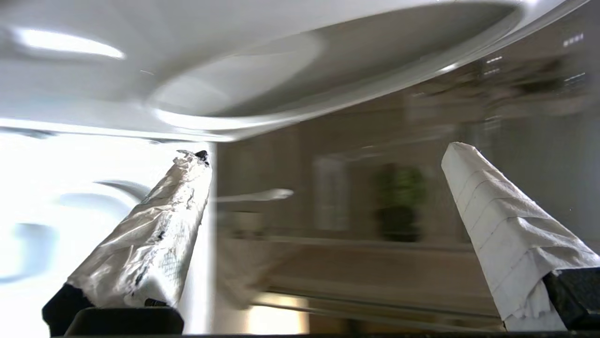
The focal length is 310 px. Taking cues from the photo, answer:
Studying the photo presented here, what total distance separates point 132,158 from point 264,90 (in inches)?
7.37

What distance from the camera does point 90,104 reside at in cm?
25.9

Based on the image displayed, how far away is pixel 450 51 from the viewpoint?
0.309m

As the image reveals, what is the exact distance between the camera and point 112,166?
13.90 inches

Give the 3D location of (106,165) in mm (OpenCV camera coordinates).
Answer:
(-222, -11, 347)

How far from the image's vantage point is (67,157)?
1.005 feet

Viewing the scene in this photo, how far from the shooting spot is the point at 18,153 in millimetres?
268

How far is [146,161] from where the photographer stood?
0.404m

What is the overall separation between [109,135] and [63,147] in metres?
0.053

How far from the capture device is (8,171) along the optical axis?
26.1 cm

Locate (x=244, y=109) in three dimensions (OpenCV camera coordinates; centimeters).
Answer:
(-7.6, -8.8, 41.2)

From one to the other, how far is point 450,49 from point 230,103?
0.256 metres

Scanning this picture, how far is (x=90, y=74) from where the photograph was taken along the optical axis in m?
0.207

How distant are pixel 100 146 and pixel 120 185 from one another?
2.02 inches

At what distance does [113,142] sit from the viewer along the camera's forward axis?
359 millimetres

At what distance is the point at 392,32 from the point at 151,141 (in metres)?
0.328

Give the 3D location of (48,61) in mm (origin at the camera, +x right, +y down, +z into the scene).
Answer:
(-151, -68, 180)
